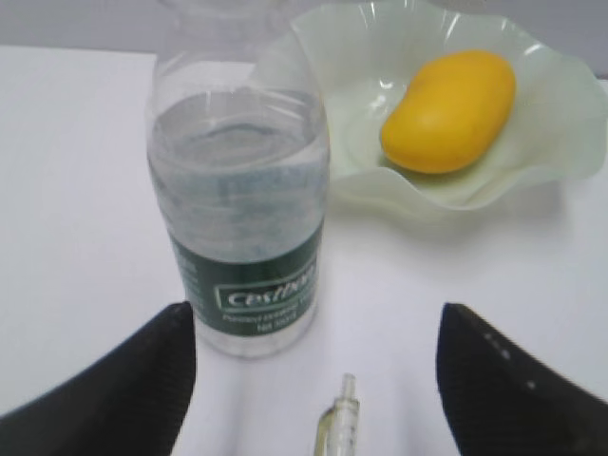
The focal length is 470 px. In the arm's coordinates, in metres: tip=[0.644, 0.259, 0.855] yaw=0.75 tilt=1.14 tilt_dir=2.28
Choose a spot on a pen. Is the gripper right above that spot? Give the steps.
Pen: at (334, 428)
Spot straight below the gripper: (293, 448)
Gap right in the picture ≈ 0.016 m
Gap up in the picture ≈ 0.006 m
Picture right, in the arm's axes = (cos(yaw), sin(yaw)) = (cos(0.75), sin(0.75)) = (0.732, 0.682)
Picture up, in the arm's axes = (-sin(yaw), cos(yaw)) = (-0.682, 0.732)
Move = gap right · picture right + gap up · picture up = 0.016 · (0.732, 0.682) + 0.006 · (-0.682, 0.732) = (0.008, 0.015) m
New position = tip + move = (0.644, 0.259) + (0.008, 0.015) = (0.652, 0.274) m
Length of the move = √(0.008² + 0.015²) = 0.017 m
Lined up (within 0.02 m)? 0.017 < 0.02, so yes
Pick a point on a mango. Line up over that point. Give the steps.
Mango: at (447, 112)
Spot straight below the gripper: (293, 448)
Gap right in the picture ≈ 0.081 m
Gap up in the picture ≈ 0.163 m
Picture right, in the arm's axes = (cos(yaw), sin(yaw)) = (cos(0.75), sin(0.75)) = (0.732, 0.682)
Picture up, in the arm's axes = (-sin(yaw), cos(yaw)) = (-0.682, 0.732)
Move = gap right · picture right + gap up · picture up = 0.081 · (0.732, 0.682) + 0.163 · (-0.682, 0.732) = (-0.052, 0.175) m
New position = tip + move = (0.644, 0.259) + (-0.052, 0.175) = (0.592, 0.434) m
Length of the move = √((-0.052)² + 0.175²) = 0.183 m
Lined up before the move (within 0.02 m)? 0.183 ≥ 0.02, so no
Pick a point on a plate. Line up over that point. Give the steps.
Plate: at (561, 132)
Spot straight below the gripper: (293, 448)
Gap right in the picture ≈ 0.151 m
Gap up in the picture ≈ 0.164 m
Picture right, in the arm's axes = (cos(yaw), sin(yaw)) = (cos(0.75), sin(0.75)) = (0.732, 0.682)
Picture up, in the arm's axes = (-sin(yaw), cos(yaw)) = (-0.682, 0.732)
Move = gap right · picture right + gap up · picture up = 0.151 · (0.732, 0.682) + 0.164 · (-0.682, 0.732) = (-0.001, 0.223) m
New position = tip + move = (0.644, 0.259) + (-0.001, 0.223) = (0.643, 0.482) m
Length of the move = √((-0.001)² + 0.223²) = 0.223 m
Lined up before the move (within 0.02 m)? 0.223 ≥ 0.02, so no
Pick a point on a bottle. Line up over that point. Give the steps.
Bottle: at (237, 209)
Spot straight below the gripper: (293, 448)
Gap right in the picture ≈ -0.023 m
Gap up in the picture ≈ 0.034 m
Picture right, in the arm's axes = (cos(yaw), sin(yaw)) = (cos(0.75), sin(0.75)) = (0.732, 0.682)
Picture up, in the arm's axes = (-sin(yaw), cos(yaw)) = (-0.682, 0.732)
Move = gap right · picture right + gap up · picture up = -0.023 · (0.732, 0.682) + 0.034 · (-0.682, 0.732) = (-0.040, 0.009) m
New position = tip + move = (0.644, 0.259) + (-0.040, 0.009) = (0.604, 0.268) m
Length of the move = √((-0.040)² + 0.009²) = 0.041 m
Lined up before the move (within 0.02 m)? 0.041 ≥ 0.02, so no
